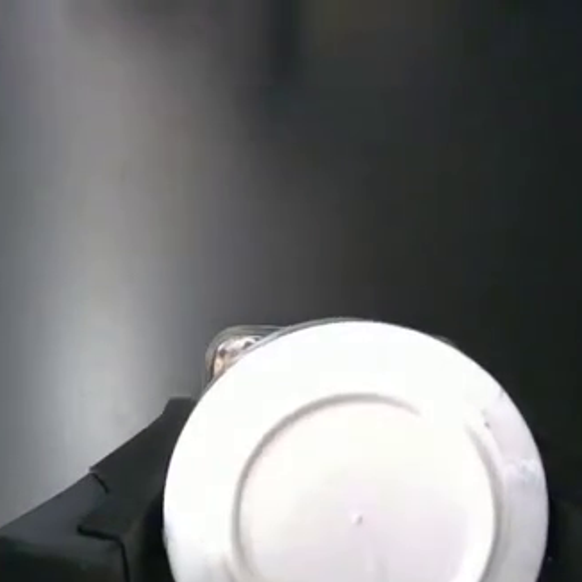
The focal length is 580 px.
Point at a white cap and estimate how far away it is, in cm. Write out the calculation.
Position in the image: (356, 498)
Edges: (166, 482), (543, 482)
Apparent size = 543 − 166 = 377 px
Real size ≈ 4.6 cm
Distance from the camera = focal length × real size ÷ apparent size = 580 × 4.6 ÷ 377 = 7.1 cm
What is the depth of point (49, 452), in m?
0.283
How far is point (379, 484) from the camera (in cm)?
6.9
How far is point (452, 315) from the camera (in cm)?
30.1
